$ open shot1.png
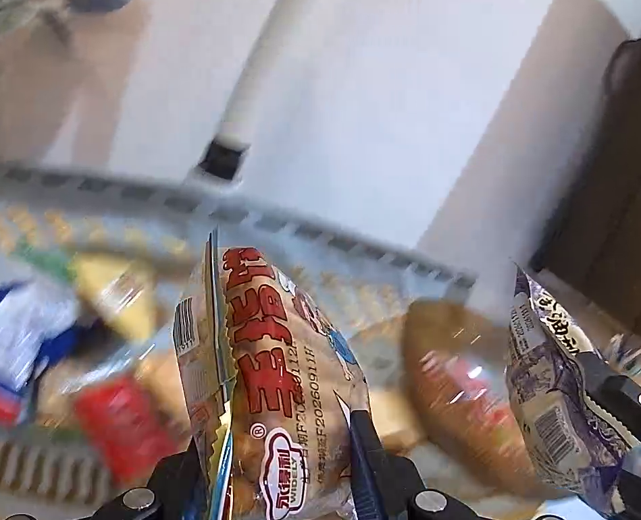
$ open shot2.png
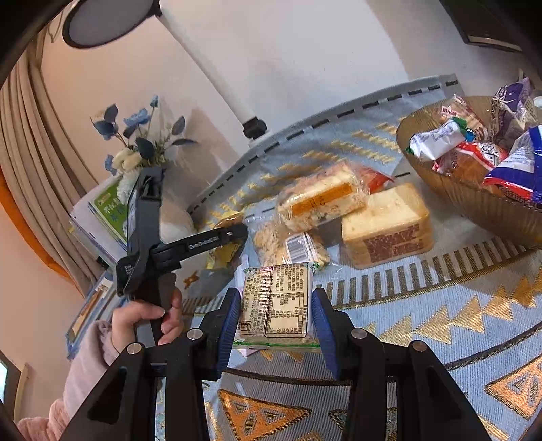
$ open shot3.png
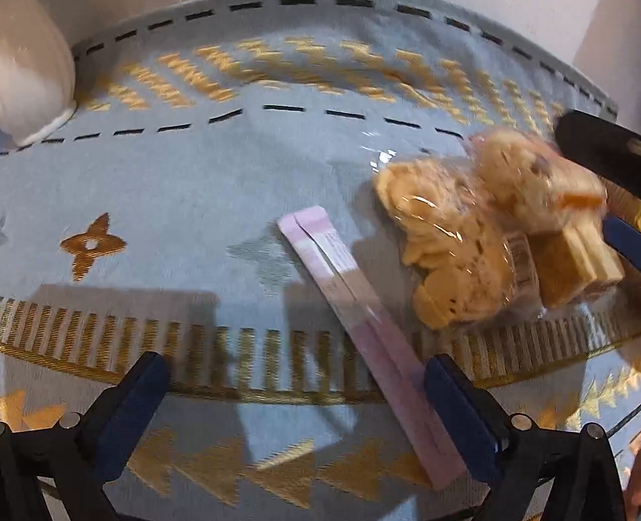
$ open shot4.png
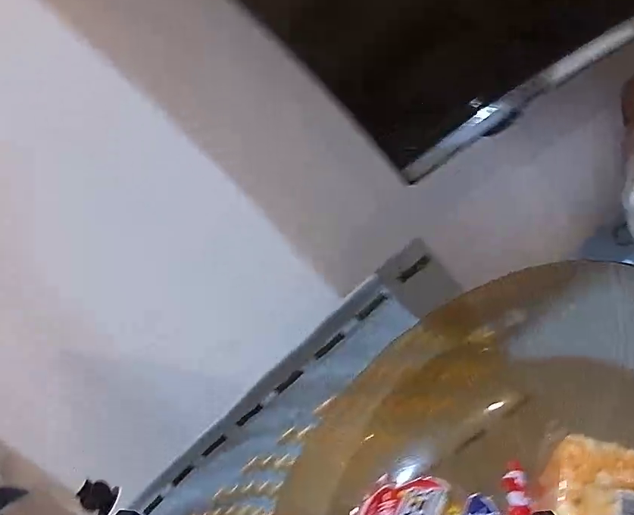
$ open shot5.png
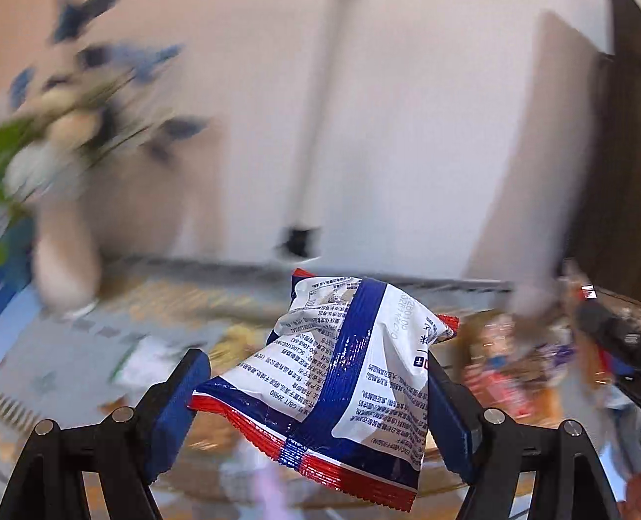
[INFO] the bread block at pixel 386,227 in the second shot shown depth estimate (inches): 5.4
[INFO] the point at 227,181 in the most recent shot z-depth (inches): 14.0
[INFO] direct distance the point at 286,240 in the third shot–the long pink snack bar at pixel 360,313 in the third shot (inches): 2.0
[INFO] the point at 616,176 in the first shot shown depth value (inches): 16.9
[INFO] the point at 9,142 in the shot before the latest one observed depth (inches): 12.5
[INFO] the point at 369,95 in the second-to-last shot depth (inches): 8.9
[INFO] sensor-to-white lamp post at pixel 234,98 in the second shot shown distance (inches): 9.9
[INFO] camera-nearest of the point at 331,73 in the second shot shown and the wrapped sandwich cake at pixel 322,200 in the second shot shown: wrapped sandwich cake at pixel 322,200 in the second shot shown
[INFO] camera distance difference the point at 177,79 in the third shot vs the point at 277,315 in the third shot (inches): 3.0
